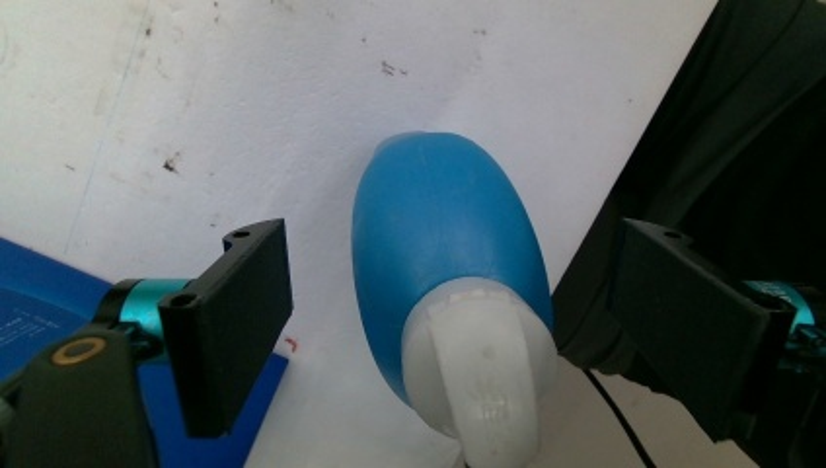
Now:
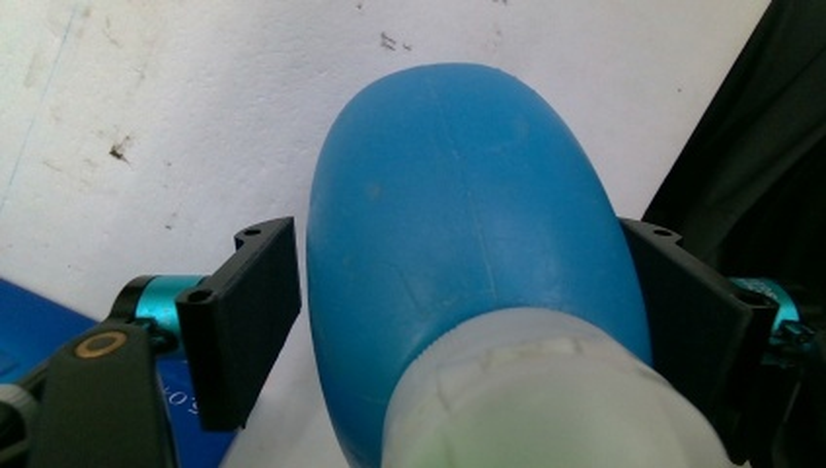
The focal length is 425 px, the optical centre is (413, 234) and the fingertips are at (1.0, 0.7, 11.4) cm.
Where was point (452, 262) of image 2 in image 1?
[434, 255]
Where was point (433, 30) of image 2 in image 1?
[425, 57]
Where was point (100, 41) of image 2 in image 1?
[153, 76]
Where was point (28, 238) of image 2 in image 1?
[100, 238]
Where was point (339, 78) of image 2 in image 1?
[349, 100]
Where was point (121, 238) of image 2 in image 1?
[175, 235]
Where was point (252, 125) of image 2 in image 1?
[278, 140]
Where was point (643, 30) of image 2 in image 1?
[598, 51]
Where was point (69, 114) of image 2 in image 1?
[130, 135]
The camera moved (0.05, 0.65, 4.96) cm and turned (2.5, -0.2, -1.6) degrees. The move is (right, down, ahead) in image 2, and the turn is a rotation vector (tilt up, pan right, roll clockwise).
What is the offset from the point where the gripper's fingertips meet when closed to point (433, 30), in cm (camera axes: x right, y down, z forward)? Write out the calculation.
Match in image 1: (425, 57)
Lens distortion: small
Without the rotation = (425, 57) rotated by (-2.5, 0.2, 1.6) degrees = (431, 79)
Parallax in y = 79 - 30 = 49 px
Pixels from centre = 79 - 234 = -155 px
Depth = (focal length · move down - pixels from centre · move ahead) / parallax = (425 · 0.65 - (-155) · 4.96) / 49 = (276.25 - (-768.8)) / 49 = 1045.05 / 49 = 21.3 cm
Right of the camera = (x - centre x) · depth / focal length = (433 - 413) · 21.3 / 425 = 1.0 cm
Down from the camera = (y - centre y) · depth / focal length = (30 - 234) · 21.3 / 425 = -10.2 cm
Offset = (right, down, depth) - fingertips = (1.0, -10.2, 21.3) - (1.0, 0.7, 11.4) = (0.0, -10.9, 9.9) cm
Between the fingers? no
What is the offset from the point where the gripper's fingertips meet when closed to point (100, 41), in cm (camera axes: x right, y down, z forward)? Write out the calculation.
Match in image 1: (153, 76)
Lens distortion: small
Without the rotation = (153, 76) rotated by (-2.5, 0.2, 1.6) degrees = (163, 90)
Parallax in x = 163 - 100 = 63 px
Pixels from centre = 163 - 413 = -250 px
Depth = (focal length · move right - pixels from centre · move ahead) / parallax = (425 · 0.05 - (-250) · 4.96) / 63 = (21.25 - (-1240)) / 63 = 1261.25 / 63 = 20.0 cm
Right of the camera ≈ -14.9 cm
Down from the camera ≈ -9.2 cm
Offset = (right, down, depth) - fingertips = (-14.9, -9.2, 20.0) - (1.0, 0.7, 11.4) = (-15.9, -9.9, 8.6) cm
Between the fingers? no
